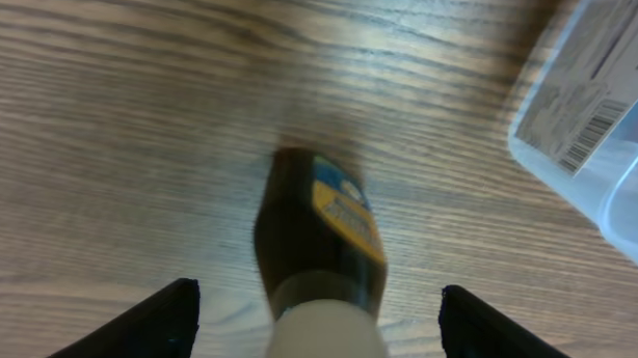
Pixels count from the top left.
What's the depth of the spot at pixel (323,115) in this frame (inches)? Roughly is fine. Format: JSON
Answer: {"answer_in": 6}
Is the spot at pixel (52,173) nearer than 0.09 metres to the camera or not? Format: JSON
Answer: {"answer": false}
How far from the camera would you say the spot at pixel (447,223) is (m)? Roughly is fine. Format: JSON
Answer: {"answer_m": 0.18}
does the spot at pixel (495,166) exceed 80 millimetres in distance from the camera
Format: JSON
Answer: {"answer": true}
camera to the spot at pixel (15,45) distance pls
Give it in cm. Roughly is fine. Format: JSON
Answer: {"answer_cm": 14}
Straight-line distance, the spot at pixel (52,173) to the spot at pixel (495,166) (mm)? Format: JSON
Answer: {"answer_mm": 218}
